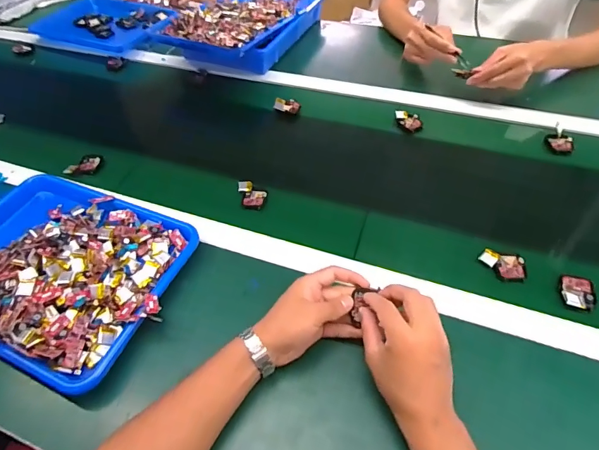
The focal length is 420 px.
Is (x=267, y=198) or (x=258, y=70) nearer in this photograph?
(x=267, y=198)

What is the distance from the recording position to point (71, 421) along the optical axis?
0.733 m

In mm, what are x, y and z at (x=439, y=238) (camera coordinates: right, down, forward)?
(196, 18, 604)

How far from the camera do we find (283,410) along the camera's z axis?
45.1 centimetres

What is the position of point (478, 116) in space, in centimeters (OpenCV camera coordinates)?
(32.4, -19.9, 76.8)

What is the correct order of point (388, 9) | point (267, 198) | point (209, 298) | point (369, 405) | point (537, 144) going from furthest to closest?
point (388, 9), point (537, 144), point (267, 198), point (209, 298), point (369, 405)

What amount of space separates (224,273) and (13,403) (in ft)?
1.366

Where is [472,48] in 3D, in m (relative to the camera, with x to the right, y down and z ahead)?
(0.426, -0.436, 1.031)

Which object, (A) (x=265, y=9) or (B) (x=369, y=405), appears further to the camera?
(A) (x=265, y=9)

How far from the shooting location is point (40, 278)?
51.0 centimetres

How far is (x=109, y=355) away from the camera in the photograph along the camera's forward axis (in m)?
0.474

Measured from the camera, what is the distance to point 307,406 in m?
0.456

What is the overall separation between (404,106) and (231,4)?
0.518 m

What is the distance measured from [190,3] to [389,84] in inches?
22.40

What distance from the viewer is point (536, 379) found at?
0.504 m

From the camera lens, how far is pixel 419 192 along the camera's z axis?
83.1cm

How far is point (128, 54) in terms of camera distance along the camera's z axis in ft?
3.055

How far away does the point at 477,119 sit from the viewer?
0.770 m

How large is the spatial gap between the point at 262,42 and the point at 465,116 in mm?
420

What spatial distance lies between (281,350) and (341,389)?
78mm

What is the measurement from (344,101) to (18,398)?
754 millimetres

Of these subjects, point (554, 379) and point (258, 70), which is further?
point (258, 70)

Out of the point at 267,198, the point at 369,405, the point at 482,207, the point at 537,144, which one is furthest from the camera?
the point at 482,207
